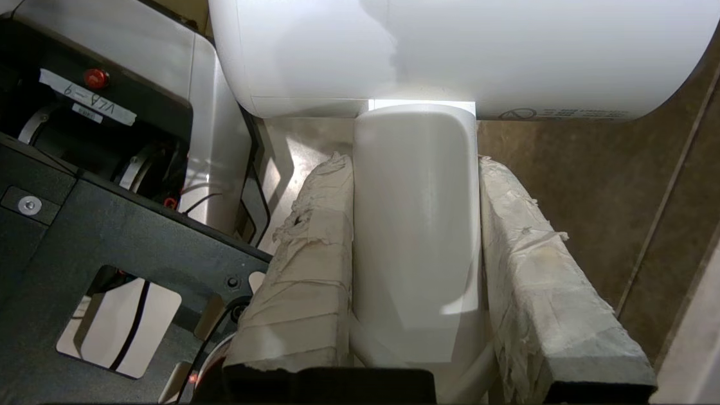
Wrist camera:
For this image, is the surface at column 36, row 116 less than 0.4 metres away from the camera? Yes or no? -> No.
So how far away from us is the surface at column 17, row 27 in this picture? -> Around 0.564 metres.
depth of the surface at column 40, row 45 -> Looks like 0.573 metres.
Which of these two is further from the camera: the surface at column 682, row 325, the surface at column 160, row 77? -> That's the surface at column 160, row 77.
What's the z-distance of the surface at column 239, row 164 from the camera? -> It's about 0.644 metres away.
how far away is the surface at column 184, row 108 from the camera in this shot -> Close to 0.602 metres.
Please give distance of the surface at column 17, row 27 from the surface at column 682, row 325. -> They're about 0.833 metres apart.
